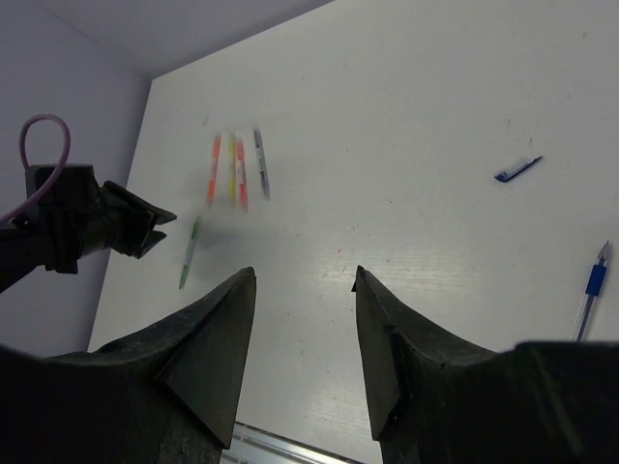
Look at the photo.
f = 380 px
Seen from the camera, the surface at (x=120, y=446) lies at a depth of 0.06 m.
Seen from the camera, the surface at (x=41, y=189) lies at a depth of 0.43 m.
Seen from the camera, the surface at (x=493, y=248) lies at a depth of 0.41 m.
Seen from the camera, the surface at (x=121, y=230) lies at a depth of 0.54 m.
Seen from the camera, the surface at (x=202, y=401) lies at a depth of 0.08 m.
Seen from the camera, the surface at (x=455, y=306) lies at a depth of 0.42 m.
